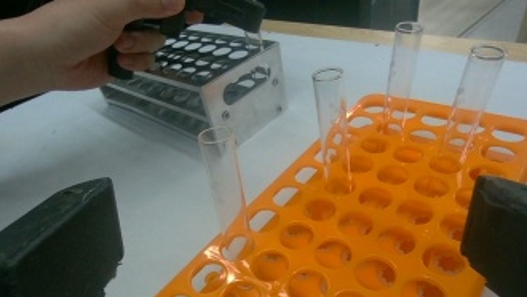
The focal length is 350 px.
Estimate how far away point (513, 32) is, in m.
1.987
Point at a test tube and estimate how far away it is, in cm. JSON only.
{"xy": [409, 31], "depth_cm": 19.4}
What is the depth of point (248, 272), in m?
0.172
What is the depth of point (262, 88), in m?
0.343
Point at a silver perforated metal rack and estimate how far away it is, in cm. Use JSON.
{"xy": [213, 87], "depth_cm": 29.7}
